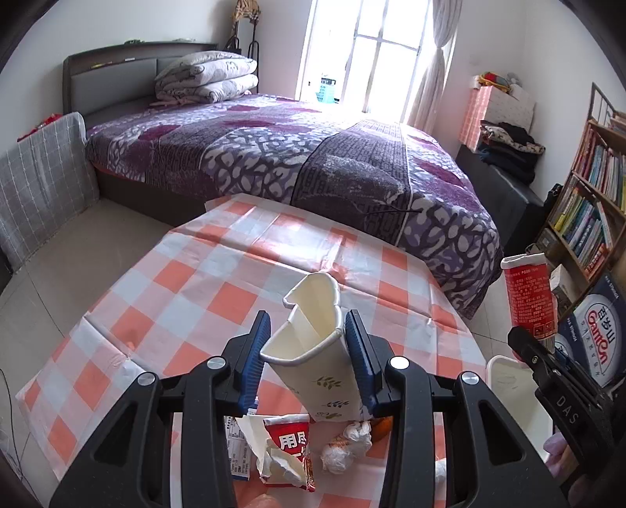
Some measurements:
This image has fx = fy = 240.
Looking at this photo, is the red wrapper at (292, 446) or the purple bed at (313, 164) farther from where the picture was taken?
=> The purple bed.
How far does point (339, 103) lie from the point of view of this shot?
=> About 83.3 in.
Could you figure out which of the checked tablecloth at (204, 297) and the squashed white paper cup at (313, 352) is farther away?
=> The checked tablecloth.
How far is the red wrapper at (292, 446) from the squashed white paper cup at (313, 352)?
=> About 5.4 in.
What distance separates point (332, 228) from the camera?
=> About 19.3 in.
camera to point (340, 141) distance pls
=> About 26.1 in.
